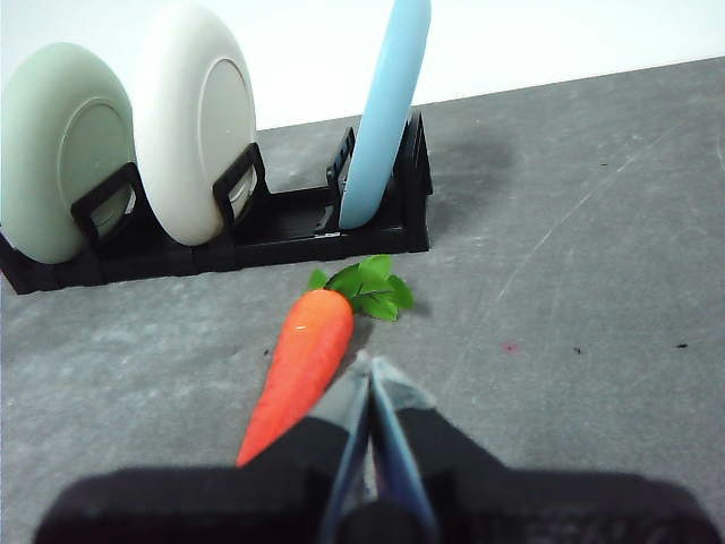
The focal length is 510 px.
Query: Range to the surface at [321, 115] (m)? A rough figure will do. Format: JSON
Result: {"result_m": 0.79}
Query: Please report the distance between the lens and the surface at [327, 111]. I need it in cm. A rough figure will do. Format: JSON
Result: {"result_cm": 78}
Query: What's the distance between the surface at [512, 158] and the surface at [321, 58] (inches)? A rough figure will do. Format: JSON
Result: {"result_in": 14}
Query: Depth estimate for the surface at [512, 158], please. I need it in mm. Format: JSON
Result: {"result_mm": 527}
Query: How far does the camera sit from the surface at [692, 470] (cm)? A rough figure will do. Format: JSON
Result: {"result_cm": 22}
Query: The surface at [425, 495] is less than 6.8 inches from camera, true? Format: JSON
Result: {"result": true}
